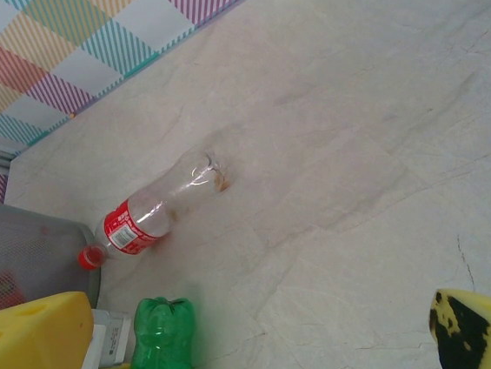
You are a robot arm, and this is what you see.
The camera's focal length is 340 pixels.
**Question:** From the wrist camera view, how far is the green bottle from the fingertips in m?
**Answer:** Roughly 0.266 m.

